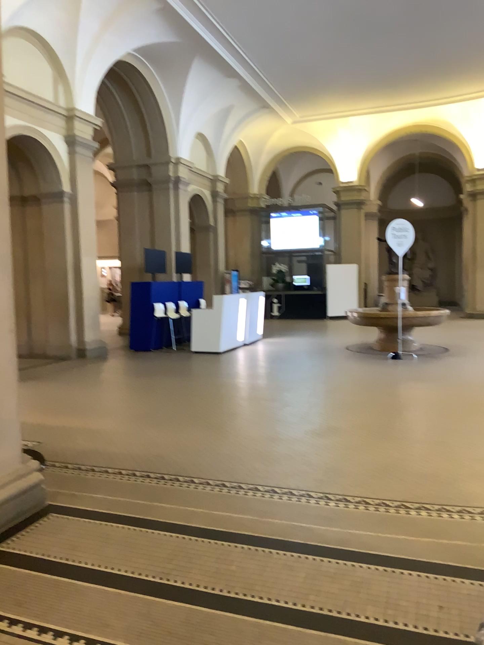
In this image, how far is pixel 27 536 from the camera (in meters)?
3.08

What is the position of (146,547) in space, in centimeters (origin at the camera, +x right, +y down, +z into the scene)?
(-52, 127, 294)

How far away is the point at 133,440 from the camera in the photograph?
4672 millimetres

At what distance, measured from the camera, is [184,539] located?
303cm

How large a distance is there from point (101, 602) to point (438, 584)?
156 centimetres

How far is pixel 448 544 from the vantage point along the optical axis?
113 inches

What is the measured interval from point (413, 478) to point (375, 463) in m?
0.36

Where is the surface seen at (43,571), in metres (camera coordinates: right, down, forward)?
(-1.00, 1.29, 2.71)

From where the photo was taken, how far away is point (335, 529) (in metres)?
3.11

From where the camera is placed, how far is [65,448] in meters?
4.49

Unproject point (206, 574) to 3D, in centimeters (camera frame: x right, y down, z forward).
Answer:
(-17, 128, 265)

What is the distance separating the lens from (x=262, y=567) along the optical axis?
272 centimetres

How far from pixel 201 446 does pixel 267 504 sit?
1.21 m

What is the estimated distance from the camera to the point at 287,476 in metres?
3.95

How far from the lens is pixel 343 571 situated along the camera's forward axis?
2.66 m
